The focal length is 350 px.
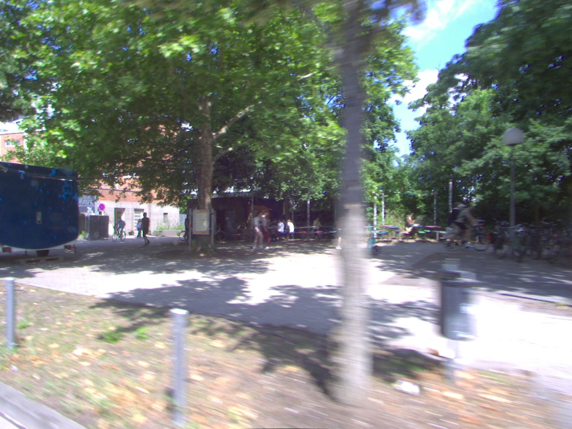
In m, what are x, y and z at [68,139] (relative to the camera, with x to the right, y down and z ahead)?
(-5.32, -1.76, 8.57)

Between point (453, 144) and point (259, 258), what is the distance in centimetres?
1774

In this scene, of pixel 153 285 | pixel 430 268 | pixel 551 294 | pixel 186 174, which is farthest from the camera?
pixel 186 174

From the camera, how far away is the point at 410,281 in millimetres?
7479

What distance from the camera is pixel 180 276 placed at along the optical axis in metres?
8.19

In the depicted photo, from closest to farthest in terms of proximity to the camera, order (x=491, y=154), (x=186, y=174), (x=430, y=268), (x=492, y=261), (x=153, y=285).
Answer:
(x=153, y=285), (x=430, y=268), (x=492, y=261), (x=491, y=154), (x=186, y=174)

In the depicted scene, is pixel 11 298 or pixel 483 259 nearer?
pixel 11 298

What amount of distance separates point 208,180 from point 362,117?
1118 cm

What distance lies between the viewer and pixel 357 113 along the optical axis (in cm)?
261

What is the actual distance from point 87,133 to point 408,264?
9212 millimetres

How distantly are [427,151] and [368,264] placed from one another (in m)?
24.8

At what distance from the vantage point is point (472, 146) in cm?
1977

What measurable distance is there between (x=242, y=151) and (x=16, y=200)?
13.3 meters

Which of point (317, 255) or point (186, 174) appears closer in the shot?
point (317, 255)

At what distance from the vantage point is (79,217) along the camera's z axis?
39.9 feet

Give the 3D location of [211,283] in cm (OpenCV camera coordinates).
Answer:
(-157, 140, 739)

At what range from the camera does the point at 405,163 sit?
27742 millimetres

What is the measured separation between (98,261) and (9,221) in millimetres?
2667

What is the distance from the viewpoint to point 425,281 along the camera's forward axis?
7.48 m

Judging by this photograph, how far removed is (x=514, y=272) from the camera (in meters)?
8.68

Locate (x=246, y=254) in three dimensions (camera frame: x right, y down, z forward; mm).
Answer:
(-1436, 1423, 12812)

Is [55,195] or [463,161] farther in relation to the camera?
[463,161]

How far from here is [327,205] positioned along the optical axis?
26.4 meters
